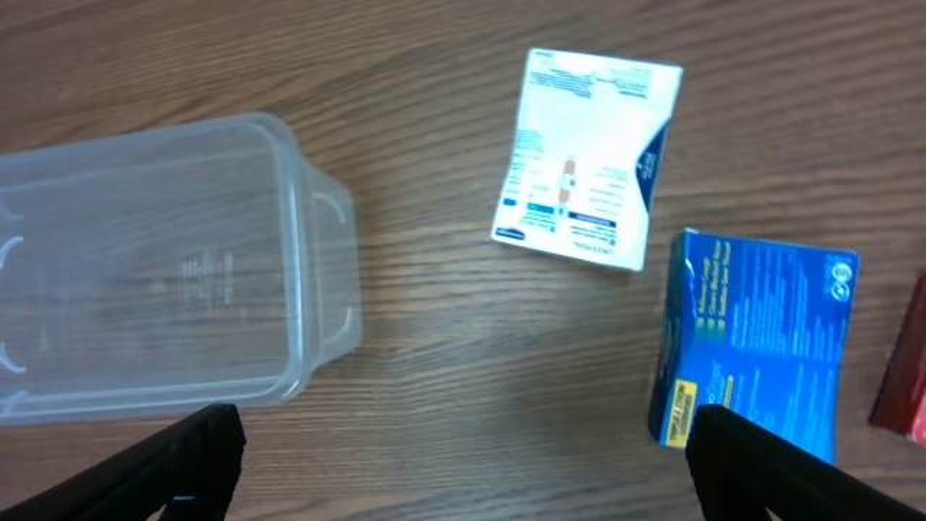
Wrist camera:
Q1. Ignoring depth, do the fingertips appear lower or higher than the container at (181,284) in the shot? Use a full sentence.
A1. The fingertips are lower in the shot.

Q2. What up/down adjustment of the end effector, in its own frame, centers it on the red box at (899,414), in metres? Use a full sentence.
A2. The gripper's vertical error to the red box at (899,414), expressed in its own frame, is 0.096m down.

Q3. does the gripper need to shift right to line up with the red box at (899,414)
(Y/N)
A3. Y

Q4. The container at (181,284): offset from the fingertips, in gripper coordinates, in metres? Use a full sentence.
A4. Using the gripper's own axes, the move from the fingertips to the container at (181,284) is 0.196m left, 0.081m down and 0.217m forward.

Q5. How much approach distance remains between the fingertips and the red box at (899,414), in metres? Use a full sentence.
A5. Counting only the direction the gripper points, the red box at (899,414) is ahead of the jaw tips by 0.109m.

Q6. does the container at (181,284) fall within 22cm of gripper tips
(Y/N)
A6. N

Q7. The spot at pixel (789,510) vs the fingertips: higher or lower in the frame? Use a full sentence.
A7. In the frame, the spot at pixel (789,510) appears lower than the fingertips.

